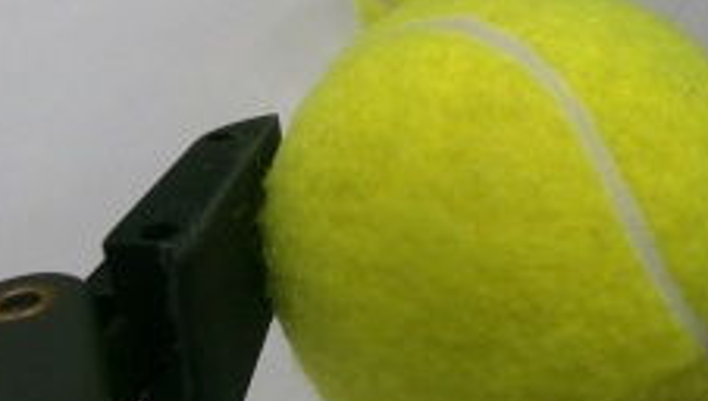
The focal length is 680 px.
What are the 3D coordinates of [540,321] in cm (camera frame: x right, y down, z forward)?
(2.0, 1.3, 7.1)

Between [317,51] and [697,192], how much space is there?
228 mm

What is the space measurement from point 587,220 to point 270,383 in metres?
0.15

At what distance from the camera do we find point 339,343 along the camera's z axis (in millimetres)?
84

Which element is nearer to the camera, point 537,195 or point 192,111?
point 537,195

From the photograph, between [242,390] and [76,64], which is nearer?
[242,390]

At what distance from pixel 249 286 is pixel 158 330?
17mm

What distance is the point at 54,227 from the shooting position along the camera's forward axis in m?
0.23

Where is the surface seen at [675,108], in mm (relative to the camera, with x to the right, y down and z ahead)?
(37, -11, 73)

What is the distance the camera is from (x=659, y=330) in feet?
0.23

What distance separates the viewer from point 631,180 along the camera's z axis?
2.75 inches

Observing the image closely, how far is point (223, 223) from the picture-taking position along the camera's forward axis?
3.41 inches

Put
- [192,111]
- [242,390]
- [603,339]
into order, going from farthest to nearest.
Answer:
[192,111], [242,390], [603,339]

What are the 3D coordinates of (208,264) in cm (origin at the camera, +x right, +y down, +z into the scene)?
(-1.6, 0.8, 8.2)

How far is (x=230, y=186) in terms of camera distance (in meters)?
0.09

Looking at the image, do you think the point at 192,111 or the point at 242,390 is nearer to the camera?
the point at 242,390

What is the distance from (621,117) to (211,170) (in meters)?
0.05

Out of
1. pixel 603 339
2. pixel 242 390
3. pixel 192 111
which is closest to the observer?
pixel 603 339

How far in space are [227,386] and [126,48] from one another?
0.727 ft

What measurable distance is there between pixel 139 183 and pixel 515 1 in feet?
0.61

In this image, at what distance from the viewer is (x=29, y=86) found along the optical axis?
0.880ft

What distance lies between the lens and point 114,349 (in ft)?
0.26

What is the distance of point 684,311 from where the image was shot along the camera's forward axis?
0.231 ft
